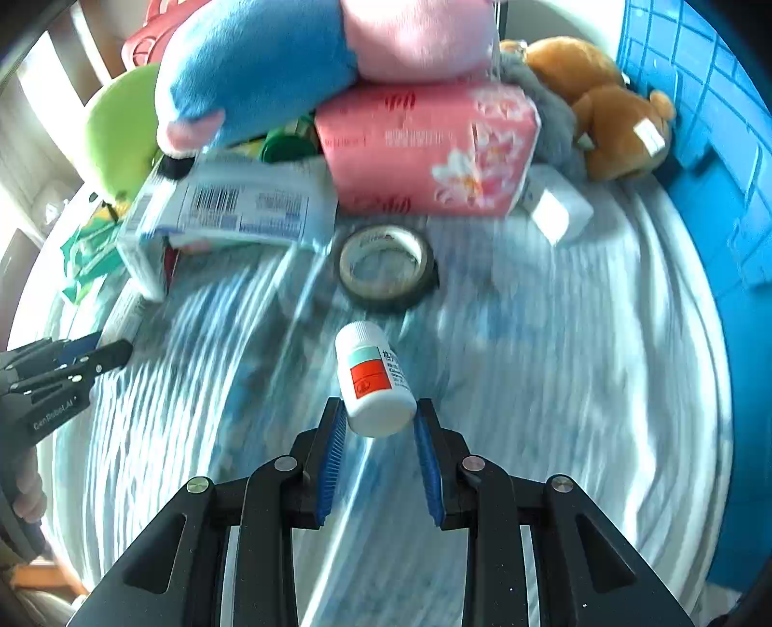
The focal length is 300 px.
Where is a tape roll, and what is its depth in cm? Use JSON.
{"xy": [386, 265], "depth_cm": 17.2}
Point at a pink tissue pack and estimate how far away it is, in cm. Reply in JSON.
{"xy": [425, 150], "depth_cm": 13.2}
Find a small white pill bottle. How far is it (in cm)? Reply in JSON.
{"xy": [372, 376], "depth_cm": 11.0}
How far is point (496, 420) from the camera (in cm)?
13.4
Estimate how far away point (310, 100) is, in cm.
10.7
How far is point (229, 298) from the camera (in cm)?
17.5
